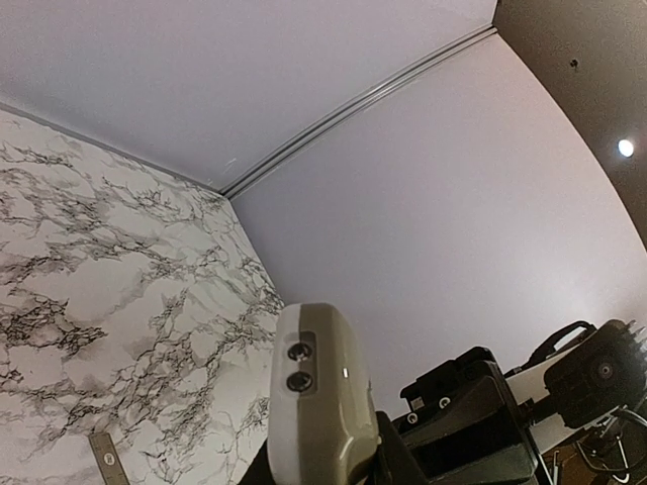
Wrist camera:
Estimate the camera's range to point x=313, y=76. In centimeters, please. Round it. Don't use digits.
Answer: seventy centimetres
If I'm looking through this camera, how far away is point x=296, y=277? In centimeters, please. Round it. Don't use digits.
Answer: eighty-nine centimetres
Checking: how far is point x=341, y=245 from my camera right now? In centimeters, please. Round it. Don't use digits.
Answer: eighty-seven centimetres
